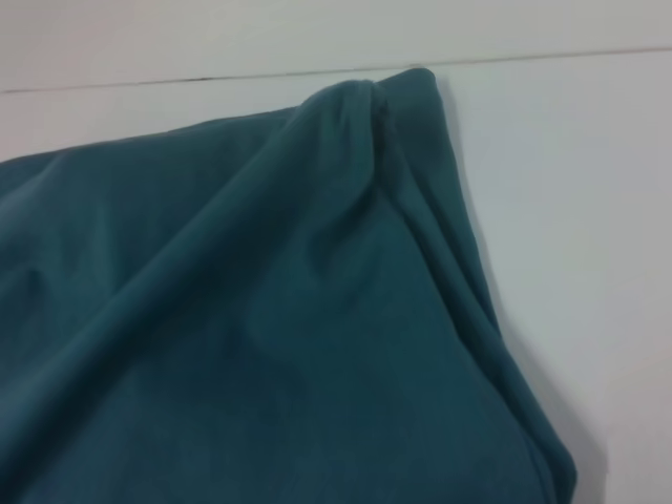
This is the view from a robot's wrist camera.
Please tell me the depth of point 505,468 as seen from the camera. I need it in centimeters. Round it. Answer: 21 centimeters
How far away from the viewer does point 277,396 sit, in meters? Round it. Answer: 0.24 meters
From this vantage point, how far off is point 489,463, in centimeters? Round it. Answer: 21 centimeters
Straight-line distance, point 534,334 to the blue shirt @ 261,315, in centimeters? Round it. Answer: 10 centimeters
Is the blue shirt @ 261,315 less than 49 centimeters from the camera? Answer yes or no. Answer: yes
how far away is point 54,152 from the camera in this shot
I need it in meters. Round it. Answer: 0.32 meters
